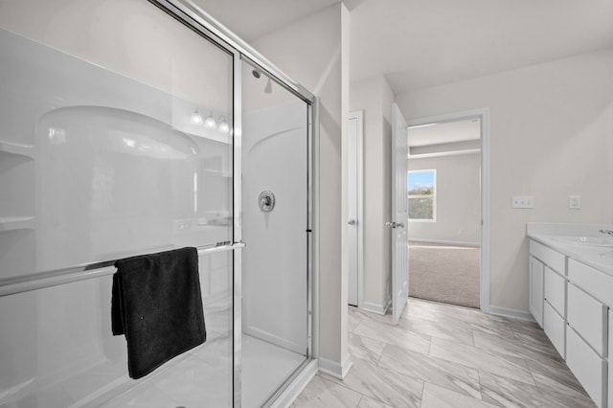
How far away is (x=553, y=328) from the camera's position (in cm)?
189

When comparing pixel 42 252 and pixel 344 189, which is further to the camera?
pixel 344 189

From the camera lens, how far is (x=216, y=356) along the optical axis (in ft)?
4.69

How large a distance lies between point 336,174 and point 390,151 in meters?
1.49

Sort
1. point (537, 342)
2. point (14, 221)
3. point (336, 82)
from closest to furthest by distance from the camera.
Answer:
point (14, 221)
point (336, 82)
point (537, 342)

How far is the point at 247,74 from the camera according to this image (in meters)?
1.37

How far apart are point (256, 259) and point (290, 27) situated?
70.8 inches

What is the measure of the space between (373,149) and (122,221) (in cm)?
230

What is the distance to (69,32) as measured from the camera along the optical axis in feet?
3.77

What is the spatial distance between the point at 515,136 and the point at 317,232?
2335 millimetres

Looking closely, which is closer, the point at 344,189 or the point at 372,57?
the point at 344,189

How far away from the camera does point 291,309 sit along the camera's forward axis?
1875 millimetres

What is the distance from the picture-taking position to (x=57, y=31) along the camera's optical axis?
112 cm

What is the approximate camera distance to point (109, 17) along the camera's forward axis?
49.9 inches

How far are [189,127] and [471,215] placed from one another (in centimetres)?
738

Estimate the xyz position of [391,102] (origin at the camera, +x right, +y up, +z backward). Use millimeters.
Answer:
(1012, 1206, -3035)

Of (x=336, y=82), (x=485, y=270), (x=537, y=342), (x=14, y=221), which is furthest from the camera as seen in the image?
(x=485, y=270)

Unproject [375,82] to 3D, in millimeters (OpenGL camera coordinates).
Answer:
(739, 1290, -2707)

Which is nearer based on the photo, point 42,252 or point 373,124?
point 42,252

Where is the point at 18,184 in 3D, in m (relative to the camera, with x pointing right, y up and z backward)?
(-1.17, 0.08, -1.04)

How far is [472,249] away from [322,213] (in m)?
5.80

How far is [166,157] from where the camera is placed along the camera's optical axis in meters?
1.43

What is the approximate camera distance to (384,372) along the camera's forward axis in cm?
174
